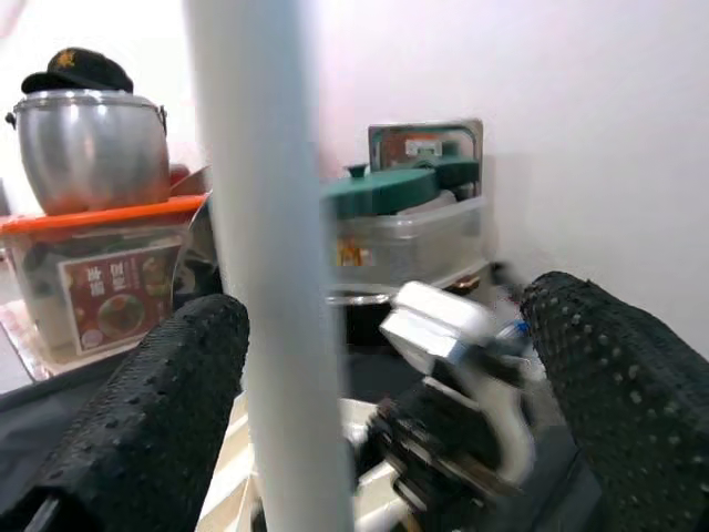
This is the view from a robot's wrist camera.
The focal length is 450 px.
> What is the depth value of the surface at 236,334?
Its depth is about 9.2 cm.
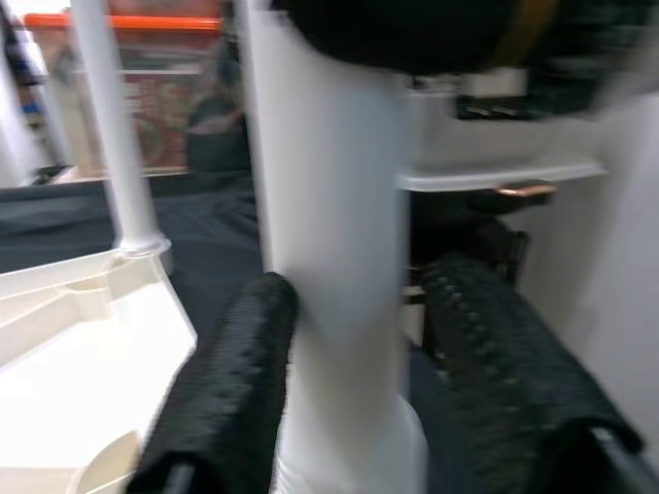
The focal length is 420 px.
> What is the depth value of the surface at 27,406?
Its depth is about 27.5 cm.
